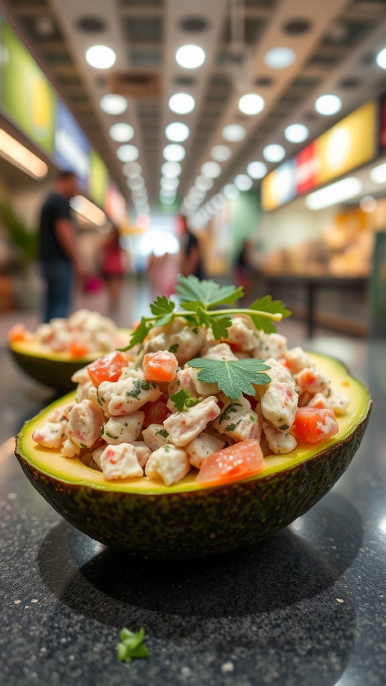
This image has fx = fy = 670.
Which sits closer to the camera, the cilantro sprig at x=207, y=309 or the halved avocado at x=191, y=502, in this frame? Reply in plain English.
Looking at the cilantro sprig at x=207, y=309 and the halved avocado at x=191, y=502, the camera sits closer to the halved avocado.
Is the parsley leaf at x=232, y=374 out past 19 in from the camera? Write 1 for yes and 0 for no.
0
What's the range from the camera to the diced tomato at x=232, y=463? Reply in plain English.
From the lens, the diced tomato at x=232, y=463 is about 19.5 cm away.
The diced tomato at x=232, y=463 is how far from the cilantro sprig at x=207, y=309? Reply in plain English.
distance from the cilantro sprig at x=207, y=309 to the diced tomato at x=232, y=463 is roughly 7.6 cm
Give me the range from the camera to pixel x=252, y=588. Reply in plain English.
The z-distance from the camera to pixel x=252, y=588 is 20.6 cm.
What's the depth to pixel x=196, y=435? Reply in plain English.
Pixel x=196, y=435 lies at roughly 20.4 cm from the camera.
